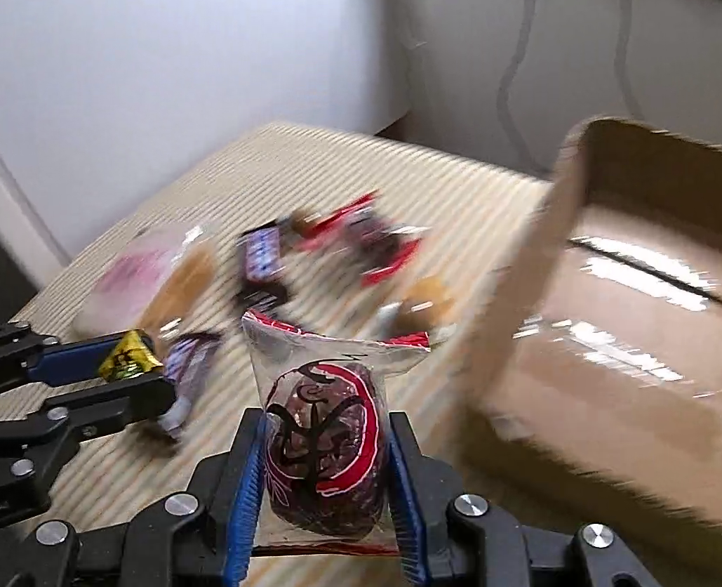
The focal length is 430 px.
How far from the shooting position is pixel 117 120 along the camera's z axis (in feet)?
1.262

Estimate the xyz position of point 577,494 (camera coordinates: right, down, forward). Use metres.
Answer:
(0.085, 0.075, 0.138)

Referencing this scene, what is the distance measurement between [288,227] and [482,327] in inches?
7.76

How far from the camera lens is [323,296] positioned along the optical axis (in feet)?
0.919

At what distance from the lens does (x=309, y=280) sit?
29.4 centimetres

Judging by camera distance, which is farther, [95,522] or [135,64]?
[135,64]

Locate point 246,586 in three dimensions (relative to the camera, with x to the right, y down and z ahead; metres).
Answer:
(-0.049, 0.132, 0.157)

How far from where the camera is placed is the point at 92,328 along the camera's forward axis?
25.2cm

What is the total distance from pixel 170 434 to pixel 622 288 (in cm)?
27.6

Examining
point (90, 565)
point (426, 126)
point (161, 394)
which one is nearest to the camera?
point (90, 565)

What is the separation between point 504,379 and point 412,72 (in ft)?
2.078

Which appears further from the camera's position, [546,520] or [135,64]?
[135,64]

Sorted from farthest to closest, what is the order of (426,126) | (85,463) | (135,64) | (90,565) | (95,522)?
(426,126)
(135,64)
(85,463)
(95,522)
(90,565)

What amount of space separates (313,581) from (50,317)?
0.329m

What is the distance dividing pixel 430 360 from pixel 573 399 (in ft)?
0.265

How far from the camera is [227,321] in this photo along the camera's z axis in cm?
27.8

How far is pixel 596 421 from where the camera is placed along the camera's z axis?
0.597ft

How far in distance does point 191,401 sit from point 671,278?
12.09 inches

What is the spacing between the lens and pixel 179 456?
0.210 m

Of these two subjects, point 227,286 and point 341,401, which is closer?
point 341,401

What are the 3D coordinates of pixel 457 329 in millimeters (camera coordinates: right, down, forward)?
(56, 20, 243)

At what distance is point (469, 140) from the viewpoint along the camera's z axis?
68.6 cm

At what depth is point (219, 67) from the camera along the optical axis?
1.478ft
